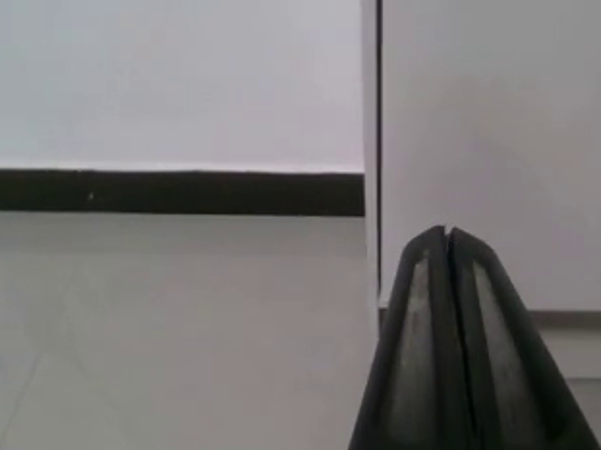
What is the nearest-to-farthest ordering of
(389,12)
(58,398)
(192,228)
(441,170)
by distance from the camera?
1. (389,12)
2. (441,170)
3. (58,398)
4. (192,228)

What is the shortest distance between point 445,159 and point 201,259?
17.51 inches

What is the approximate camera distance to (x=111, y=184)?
0.876m

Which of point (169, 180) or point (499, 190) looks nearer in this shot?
point (499, 190)

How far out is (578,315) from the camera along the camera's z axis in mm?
709

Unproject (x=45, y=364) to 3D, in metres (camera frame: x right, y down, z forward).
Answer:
(-0.293, 0.163, 0.761)

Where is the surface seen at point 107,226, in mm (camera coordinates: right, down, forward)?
(-258, 5, 893)

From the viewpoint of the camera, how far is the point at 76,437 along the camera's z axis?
2.277 ft

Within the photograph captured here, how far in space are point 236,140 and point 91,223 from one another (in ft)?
0.780

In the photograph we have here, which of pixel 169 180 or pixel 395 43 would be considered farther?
pixel 169 180

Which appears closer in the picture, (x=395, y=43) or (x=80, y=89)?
(x=395, y=43)

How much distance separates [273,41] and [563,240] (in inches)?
15.62

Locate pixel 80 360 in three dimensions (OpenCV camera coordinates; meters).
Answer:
(-0.255, 0.159, 0.760)

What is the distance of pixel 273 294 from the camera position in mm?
796

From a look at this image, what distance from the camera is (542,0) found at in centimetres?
39.1

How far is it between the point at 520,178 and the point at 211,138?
0.449 m

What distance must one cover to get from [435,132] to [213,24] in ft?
1.188

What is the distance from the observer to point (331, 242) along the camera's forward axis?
0.836m

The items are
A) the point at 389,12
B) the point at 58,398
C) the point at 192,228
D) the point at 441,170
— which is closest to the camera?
the point at 389,12

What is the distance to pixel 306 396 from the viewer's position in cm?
70.1

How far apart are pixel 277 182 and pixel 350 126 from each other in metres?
0.132

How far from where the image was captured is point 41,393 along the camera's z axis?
0.736m

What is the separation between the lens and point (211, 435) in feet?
2.228
